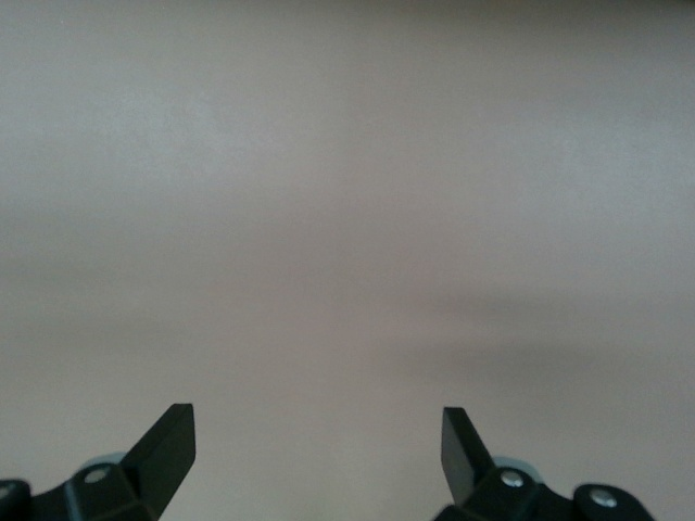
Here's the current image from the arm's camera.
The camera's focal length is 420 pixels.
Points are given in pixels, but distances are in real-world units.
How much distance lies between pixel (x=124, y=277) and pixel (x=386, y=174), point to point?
I get 39 cm.

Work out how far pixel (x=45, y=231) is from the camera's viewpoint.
The camera is 57 cm from pixel (x=45, y=231).

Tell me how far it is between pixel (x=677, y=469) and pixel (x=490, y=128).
Somewhere around 58 cm.

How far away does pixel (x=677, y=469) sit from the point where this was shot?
I'd say 62 cm.

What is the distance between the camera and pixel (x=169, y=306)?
Roughly 59 cm from the viewpoint.

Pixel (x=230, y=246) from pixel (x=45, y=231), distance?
Best guess: 26 cm.

